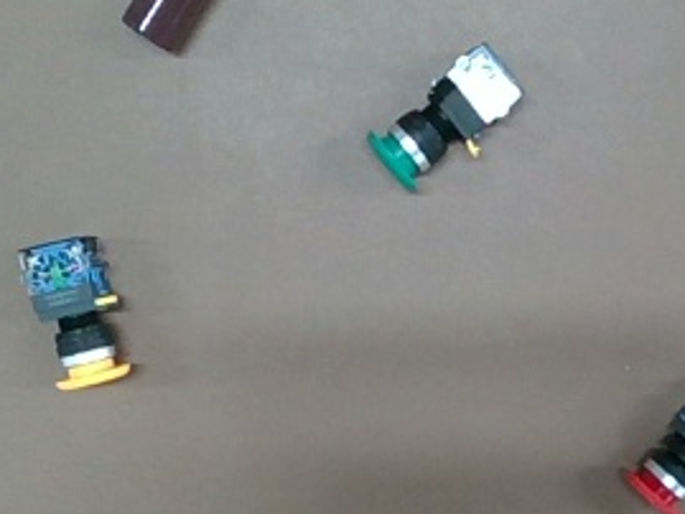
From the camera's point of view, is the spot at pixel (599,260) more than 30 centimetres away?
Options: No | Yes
Yes
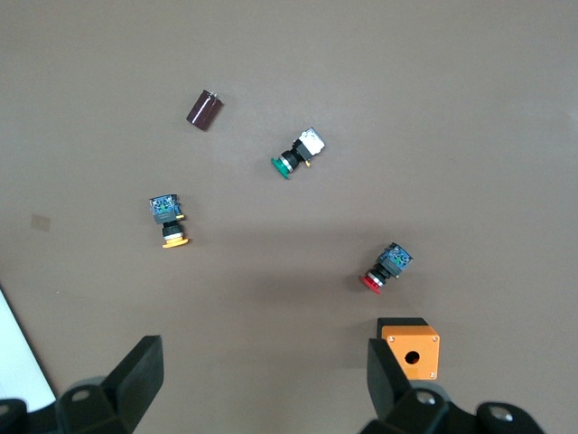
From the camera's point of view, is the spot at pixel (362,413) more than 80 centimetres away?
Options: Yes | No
No
